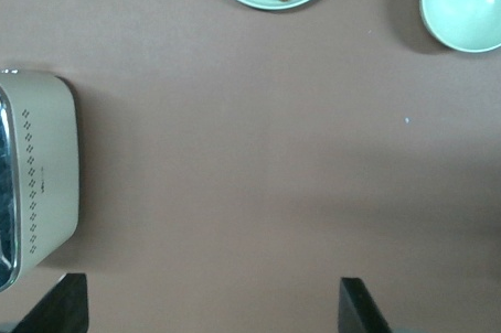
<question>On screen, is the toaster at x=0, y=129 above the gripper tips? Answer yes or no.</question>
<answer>Yes</answer>
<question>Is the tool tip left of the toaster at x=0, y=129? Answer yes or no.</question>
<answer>No</answer>
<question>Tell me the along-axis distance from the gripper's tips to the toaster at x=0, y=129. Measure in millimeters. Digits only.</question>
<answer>287</answer>
